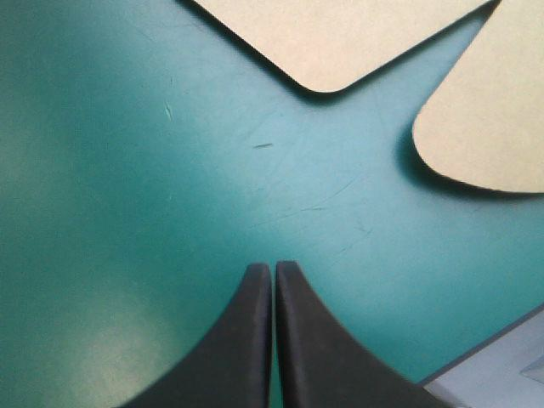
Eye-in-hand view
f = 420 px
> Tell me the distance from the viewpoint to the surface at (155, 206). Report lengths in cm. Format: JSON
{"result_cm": 21.1}
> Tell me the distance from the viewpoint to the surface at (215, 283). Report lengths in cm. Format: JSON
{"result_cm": 20.3}
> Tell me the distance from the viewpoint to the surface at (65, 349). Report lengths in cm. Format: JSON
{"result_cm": 20.0}
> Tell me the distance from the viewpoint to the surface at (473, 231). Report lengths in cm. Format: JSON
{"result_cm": 20.3}
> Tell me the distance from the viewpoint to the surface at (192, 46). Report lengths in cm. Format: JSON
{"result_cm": 22.6}
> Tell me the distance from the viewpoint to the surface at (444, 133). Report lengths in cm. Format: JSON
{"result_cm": 20.9}
